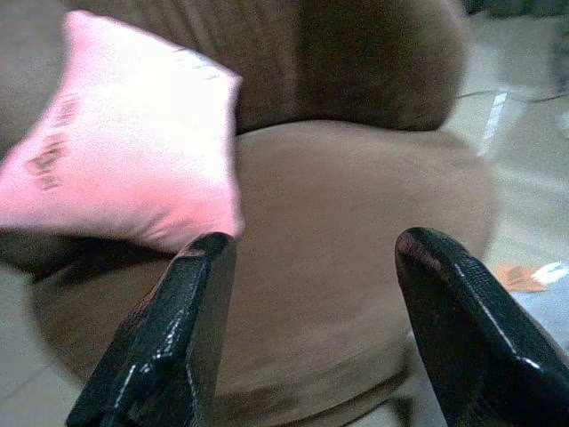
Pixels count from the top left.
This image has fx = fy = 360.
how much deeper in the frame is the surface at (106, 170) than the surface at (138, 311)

335 millimetres.

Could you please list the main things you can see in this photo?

Brown seat, cushion, gripper fingers, tiled floor

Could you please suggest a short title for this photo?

Gripper Reaching Over a Brown Chair

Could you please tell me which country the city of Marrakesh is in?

Marrakesh is in Morocco.

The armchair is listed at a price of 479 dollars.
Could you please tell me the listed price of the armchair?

479 dollars

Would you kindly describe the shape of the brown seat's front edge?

The front edge of the seat is rounded and curved.

